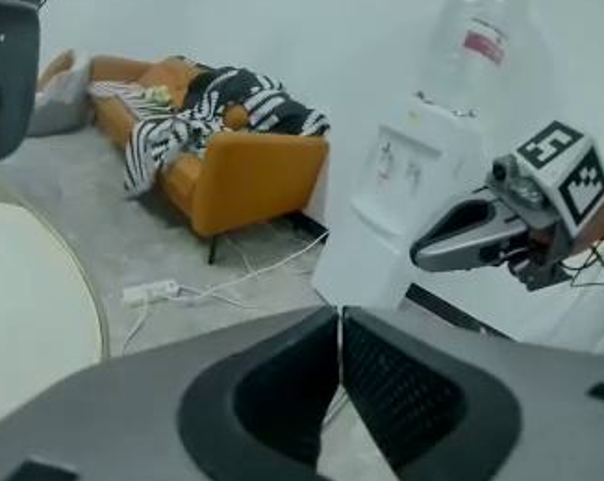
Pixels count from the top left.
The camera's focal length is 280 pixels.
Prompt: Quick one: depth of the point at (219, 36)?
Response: 1571 mm

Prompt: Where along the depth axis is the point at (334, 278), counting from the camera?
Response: 1136 mm

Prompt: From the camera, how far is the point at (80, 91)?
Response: 1453 mm

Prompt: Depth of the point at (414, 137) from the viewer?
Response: 790 mm

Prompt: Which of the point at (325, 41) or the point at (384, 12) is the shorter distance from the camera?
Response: the point at (384, 12)

